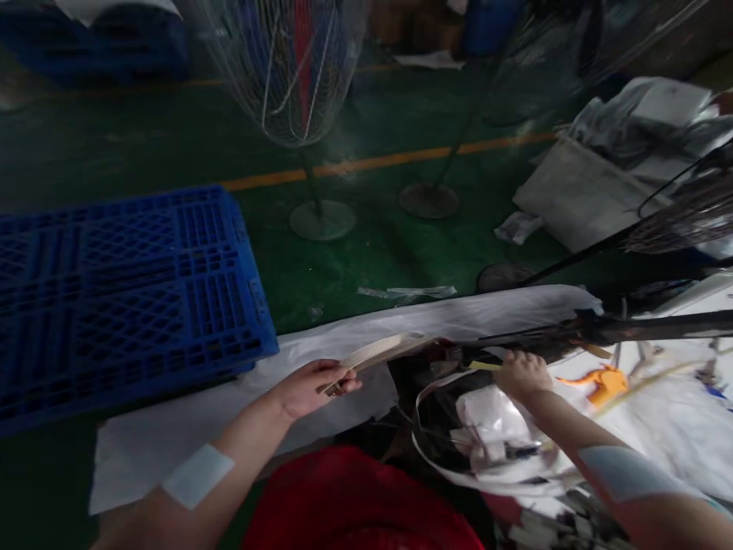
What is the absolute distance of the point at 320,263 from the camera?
139.2 cm

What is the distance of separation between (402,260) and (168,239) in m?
1.04

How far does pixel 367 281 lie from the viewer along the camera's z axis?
4.396ft

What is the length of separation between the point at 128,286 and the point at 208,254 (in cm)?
28.3

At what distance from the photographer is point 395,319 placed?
108.5 centimetres

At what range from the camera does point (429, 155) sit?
152.7cm

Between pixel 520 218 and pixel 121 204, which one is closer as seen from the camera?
pixel 121 204

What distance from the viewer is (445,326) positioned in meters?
1.04

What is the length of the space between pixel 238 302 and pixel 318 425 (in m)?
0.72

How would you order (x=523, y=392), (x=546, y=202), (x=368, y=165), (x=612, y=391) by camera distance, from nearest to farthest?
(x=523, y=392), (x=612, y=391), (x=546, y=202), (x=368, y=165)

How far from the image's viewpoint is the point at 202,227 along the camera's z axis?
99.5 cm

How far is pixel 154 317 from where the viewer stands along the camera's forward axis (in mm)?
853

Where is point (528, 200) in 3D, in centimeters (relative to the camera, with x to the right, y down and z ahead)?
(105.4, -63.8, 146.6)

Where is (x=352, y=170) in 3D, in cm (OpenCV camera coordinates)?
(-9.1, -93.9, 163.4)

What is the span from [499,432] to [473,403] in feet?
0.25

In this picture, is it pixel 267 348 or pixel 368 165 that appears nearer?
pixel 267 348

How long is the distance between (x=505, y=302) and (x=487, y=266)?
0.35 meters

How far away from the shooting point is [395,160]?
1570 mm

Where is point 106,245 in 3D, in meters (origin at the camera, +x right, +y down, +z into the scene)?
(-0.981, -0.149, 0.992)

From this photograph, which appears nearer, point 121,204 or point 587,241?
point 121,204

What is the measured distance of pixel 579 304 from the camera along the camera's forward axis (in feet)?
3.50

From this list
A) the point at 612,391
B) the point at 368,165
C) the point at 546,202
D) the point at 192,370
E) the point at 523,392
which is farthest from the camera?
the point at 368,165

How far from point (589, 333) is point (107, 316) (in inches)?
55.05
